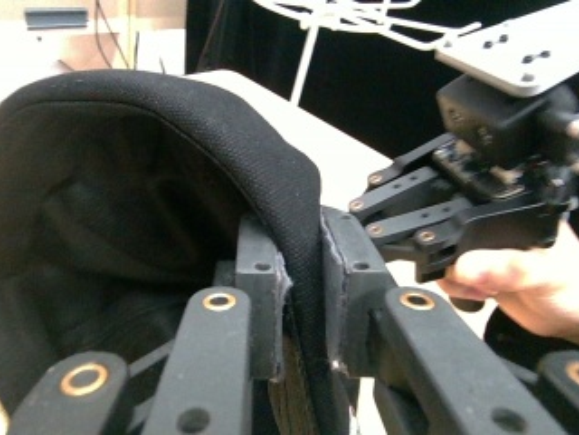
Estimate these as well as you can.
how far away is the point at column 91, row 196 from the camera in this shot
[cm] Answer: 16.7 cm
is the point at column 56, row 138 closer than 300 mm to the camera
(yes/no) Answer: Yes
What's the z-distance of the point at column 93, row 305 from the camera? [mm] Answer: 186 mm
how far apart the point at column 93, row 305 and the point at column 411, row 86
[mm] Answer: 1142 mm
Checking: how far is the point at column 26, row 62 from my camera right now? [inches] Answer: 65.4 in
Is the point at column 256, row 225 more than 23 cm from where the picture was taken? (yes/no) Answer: No
